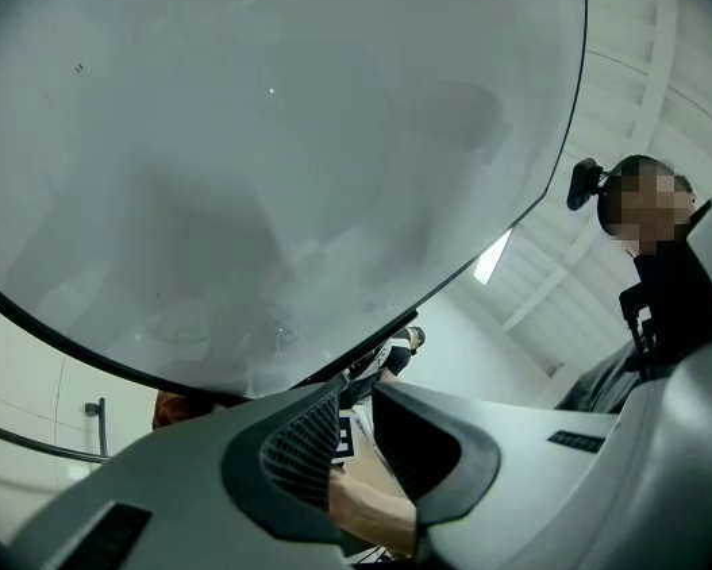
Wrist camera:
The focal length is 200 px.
farther from camera: the point at (x=273, y=222) than the point at (x=431, y=334)?
no
